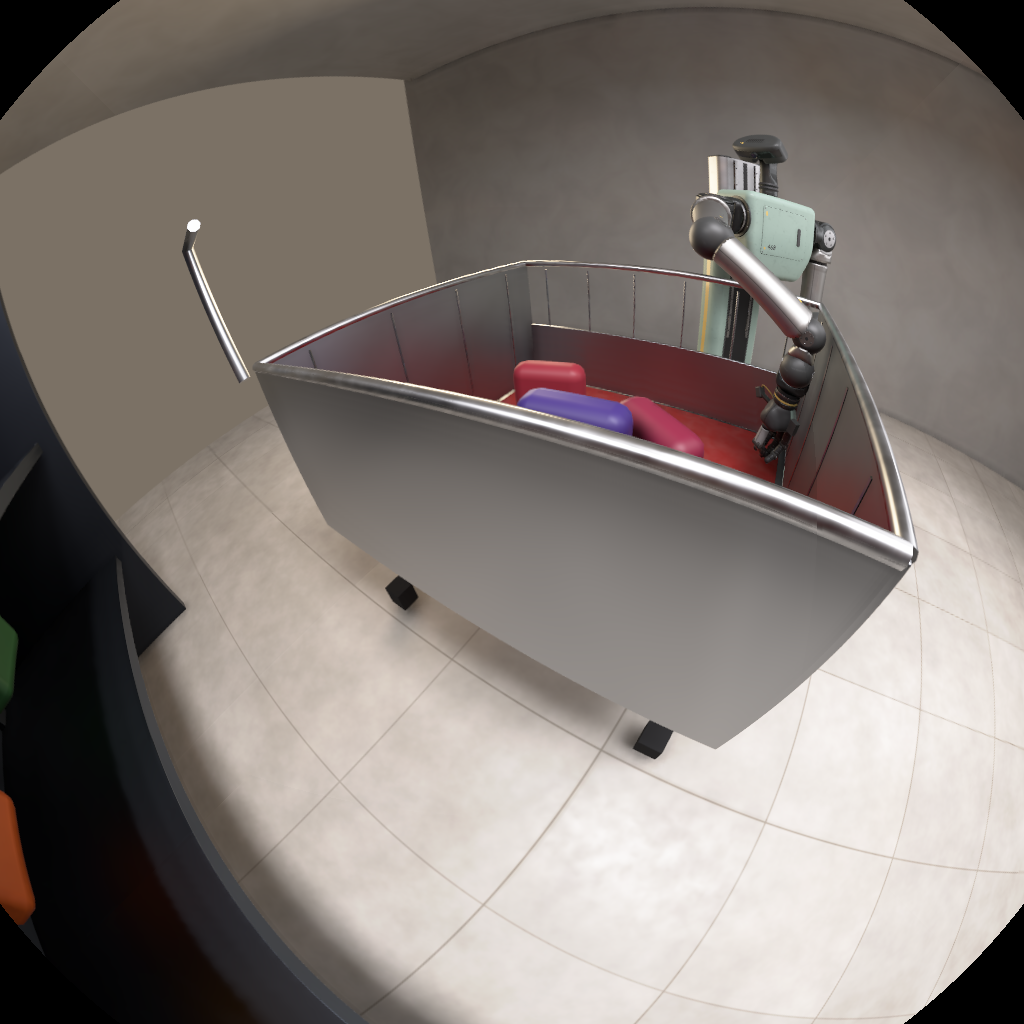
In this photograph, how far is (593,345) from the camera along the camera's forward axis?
3.804 ft

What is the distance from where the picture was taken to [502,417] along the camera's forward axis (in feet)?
0.97

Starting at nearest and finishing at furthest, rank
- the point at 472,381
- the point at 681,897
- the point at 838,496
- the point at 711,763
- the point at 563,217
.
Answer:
the point at 838,496 < the point at 681,897 < the point at 711,763 < the point at 472,381 < the point at 563,217

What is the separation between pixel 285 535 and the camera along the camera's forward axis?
1.42 meters

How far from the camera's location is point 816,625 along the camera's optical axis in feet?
0.72

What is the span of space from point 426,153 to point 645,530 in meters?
3.97

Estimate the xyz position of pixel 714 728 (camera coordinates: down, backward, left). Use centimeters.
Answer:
(27.5, -39.5, -25.8)

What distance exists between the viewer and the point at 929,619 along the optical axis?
74.6 centimetres

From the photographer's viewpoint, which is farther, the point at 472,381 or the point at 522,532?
the point at 472,381

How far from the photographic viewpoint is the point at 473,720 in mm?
845

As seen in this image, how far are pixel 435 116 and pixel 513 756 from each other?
424.4 centimetres

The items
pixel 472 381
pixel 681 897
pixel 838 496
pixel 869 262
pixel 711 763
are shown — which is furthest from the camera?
pixel 869 262

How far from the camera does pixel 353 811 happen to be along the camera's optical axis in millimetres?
671

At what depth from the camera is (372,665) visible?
3.199ft

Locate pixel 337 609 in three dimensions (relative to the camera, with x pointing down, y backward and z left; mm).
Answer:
(310, -1127, 556)

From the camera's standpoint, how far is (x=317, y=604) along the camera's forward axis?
3.761 ft

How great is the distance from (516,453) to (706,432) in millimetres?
886

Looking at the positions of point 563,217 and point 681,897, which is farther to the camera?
point 563,217

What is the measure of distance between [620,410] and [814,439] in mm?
366

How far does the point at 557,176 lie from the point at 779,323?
258.1 centimetres

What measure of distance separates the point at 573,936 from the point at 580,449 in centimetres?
91.4

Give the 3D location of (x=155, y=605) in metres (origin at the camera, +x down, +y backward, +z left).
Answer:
(0.363, -1.028, 1.385)

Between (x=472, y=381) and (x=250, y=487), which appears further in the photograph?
(x=250, y=487)
